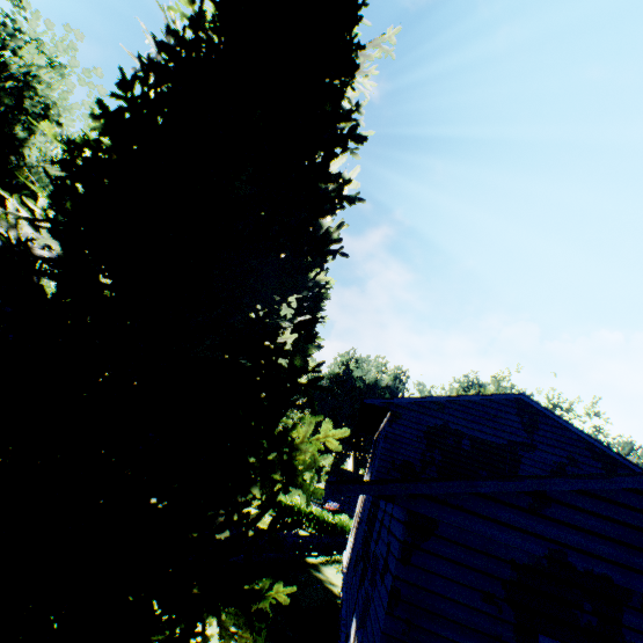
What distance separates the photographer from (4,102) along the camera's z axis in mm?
26828

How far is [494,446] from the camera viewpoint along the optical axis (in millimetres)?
15698

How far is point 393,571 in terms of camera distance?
5.83m

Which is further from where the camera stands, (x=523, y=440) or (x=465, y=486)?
(x=523, y=440)

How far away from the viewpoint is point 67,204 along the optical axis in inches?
207

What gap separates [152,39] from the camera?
21.4ft

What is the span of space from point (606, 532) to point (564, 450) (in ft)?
37.3

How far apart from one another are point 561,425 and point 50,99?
38335 mm

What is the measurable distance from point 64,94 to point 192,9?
30.2 m

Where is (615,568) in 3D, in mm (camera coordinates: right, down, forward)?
(4355, 3633, 5645)

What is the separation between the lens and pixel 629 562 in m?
5.66

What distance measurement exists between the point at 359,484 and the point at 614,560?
3943mm

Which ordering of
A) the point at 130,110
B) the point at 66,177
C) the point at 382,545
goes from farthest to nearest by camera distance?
1. the point at 382,545
2. the point at 130,110
3. the point at 66,177

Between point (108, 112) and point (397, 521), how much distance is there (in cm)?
770

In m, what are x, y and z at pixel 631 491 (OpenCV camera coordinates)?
(4.95, 2.70, 6.01)

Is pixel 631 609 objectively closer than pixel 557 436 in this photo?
Yes

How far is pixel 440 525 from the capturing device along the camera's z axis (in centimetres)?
599

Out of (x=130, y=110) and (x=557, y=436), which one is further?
(x=557, y=436)

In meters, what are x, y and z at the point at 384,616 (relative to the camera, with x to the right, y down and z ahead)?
(0.92, 4.29, 5.64)

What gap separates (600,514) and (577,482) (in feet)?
2.79

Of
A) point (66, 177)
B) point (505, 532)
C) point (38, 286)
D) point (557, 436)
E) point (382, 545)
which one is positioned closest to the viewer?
point (66, 177)

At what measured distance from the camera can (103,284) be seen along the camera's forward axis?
531 cm

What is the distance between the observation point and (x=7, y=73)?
74.6 ft
